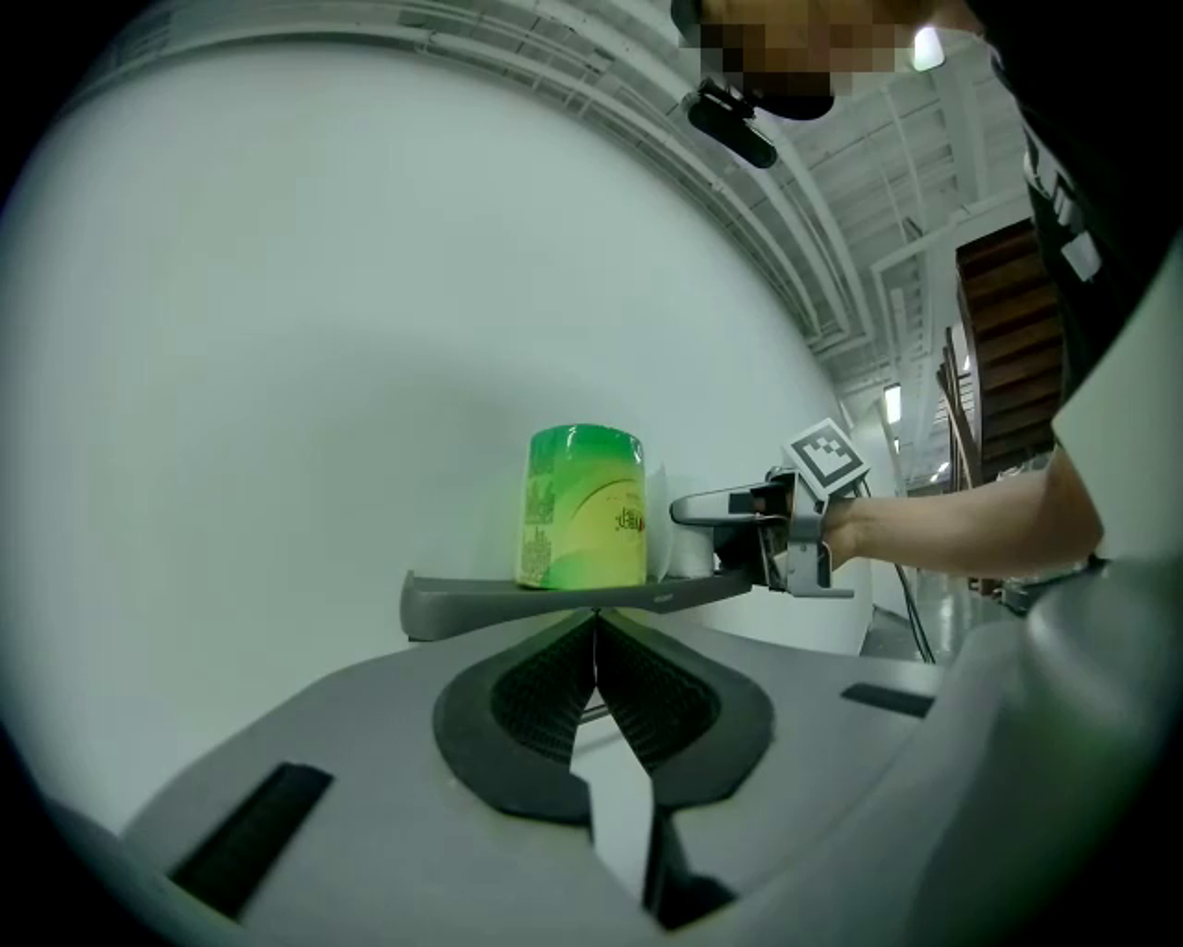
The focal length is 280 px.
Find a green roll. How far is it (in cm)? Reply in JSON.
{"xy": [585, 472], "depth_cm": 17.0}
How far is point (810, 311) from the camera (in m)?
1.408
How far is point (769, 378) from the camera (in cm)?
74.3
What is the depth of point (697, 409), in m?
0.428
